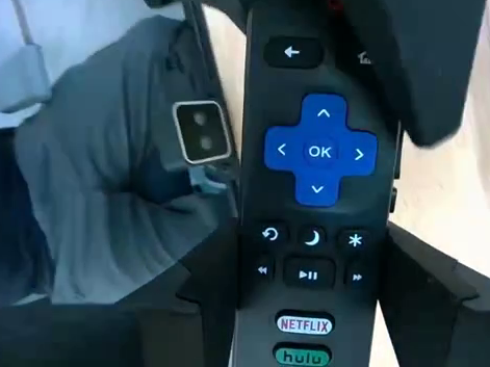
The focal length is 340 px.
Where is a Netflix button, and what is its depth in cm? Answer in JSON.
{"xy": [304, 325], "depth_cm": 9.7}
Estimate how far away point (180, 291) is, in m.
0.062
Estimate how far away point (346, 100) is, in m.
0.089
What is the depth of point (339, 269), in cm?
9.4
